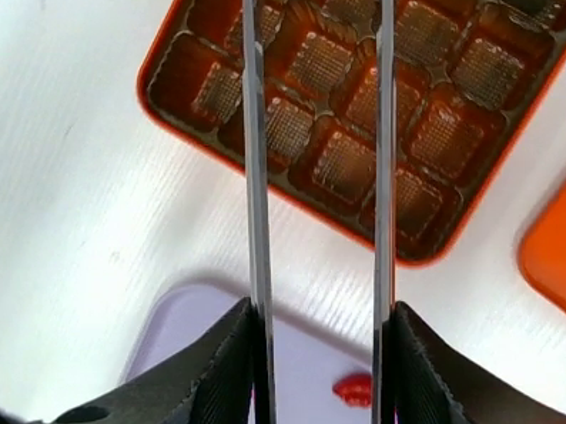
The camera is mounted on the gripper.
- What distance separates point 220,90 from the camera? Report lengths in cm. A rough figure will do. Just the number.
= 34
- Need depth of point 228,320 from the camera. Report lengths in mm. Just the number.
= 128
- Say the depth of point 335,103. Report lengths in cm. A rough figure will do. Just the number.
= 33
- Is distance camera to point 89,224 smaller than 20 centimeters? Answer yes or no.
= no
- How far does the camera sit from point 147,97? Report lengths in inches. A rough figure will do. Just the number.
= 12
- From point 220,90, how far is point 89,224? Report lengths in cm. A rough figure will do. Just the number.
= 12
